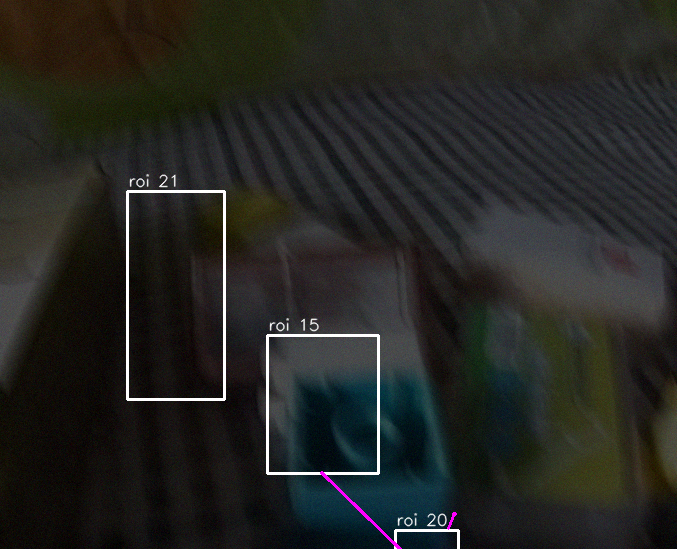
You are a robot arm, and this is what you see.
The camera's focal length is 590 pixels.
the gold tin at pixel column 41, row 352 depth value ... 140 millimeters.
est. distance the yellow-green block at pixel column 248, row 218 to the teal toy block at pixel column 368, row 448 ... 129 millimeters.
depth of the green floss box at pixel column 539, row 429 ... 134 millimeters.
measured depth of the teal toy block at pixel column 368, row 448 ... 130 millimeters.
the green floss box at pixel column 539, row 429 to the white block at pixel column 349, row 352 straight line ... 52 millimeters.
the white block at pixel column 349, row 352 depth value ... 151 millimeters.
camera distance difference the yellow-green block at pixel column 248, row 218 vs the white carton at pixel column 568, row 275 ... 40 millimeters.
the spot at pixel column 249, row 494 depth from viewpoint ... 152 millimeters.
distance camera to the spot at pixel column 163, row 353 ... 203 millimeters.
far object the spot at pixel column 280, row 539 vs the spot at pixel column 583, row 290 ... The spot at pixel column 583, row 290.
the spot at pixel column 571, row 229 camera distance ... 218 millimeters.
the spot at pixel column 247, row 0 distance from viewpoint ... 354 millimeters.
